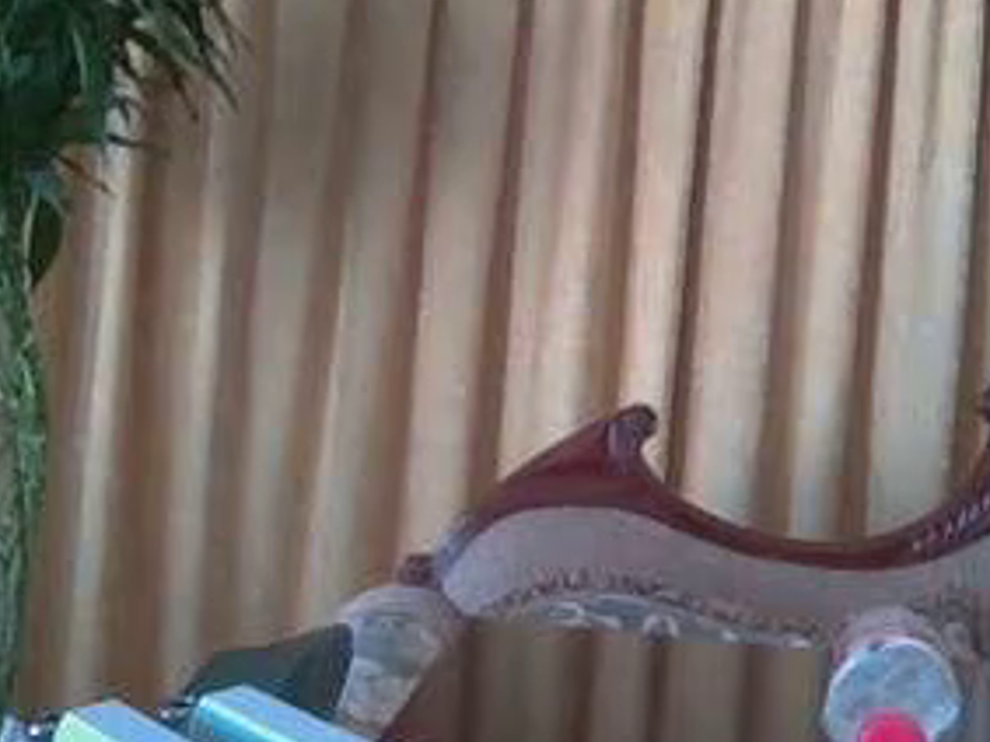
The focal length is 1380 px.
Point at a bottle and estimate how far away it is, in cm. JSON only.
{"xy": [897, 691], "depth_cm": 67.1}
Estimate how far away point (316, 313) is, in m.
2.695
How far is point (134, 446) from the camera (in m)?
2.675
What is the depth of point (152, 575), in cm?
267.9
